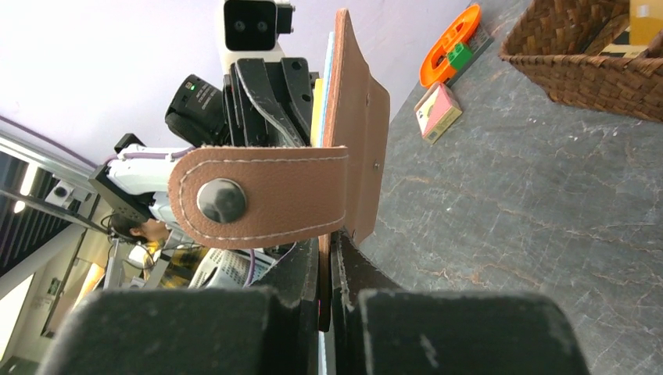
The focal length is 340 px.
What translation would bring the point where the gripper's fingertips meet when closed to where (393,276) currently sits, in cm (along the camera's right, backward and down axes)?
(8.5, -29.4, 9.9)

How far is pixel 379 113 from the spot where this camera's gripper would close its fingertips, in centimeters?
5.8

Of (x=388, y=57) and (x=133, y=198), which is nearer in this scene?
(x=133, y=198)

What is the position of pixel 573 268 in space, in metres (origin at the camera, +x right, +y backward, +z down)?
(0.176, -0.242, 0.058)

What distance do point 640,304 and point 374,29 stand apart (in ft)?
2.233

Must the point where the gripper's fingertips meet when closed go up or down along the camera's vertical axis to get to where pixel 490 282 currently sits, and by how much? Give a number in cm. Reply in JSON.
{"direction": "down", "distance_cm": 6.7}

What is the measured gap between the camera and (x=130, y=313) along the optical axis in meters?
0.033

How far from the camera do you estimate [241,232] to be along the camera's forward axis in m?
0.078

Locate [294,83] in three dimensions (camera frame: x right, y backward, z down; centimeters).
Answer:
(-2.7, -26.1, -8.1)

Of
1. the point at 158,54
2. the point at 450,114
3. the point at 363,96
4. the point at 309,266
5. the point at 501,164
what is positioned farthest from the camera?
the point at 158,54

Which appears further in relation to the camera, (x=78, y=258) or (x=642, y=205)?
(x=78, y=258)

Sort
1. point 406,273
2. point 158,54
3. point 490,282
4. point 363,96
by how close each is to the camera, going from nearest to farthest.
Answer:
point 363,96 < point 490,282 < point 406,273 < point 158,54

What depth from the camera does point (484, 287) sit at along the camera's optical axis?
0.306m

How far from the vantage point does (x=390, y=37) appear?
0.739 meters

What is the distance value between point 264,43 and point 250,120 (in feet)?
0.235

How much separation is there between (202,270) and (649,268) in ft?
3.782

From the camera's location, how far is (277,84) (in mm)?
263

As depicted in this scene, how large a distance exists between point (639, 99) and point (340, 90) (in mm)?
232

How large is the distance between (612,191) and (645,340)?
104 millimetres

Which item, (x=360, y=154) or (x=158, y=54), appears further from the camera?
(x=158, y=54)

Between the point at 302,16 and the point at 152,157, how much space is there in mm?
449

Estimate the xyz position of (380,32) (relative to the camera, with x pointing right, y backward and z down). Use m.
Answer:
(0.110, -0.734, -0.341)

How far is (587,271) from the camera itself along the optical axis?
233mm

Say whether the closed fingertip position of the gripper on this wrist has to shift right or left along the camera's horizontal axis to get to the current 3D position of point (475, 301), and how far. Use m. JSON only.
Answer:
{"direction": "right", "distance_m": 0.016}

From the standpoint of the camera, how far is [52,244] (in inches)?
154.49

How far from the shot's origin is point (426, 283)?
1.246 feet

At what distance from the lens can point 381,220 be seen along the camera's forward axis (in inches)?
21.72
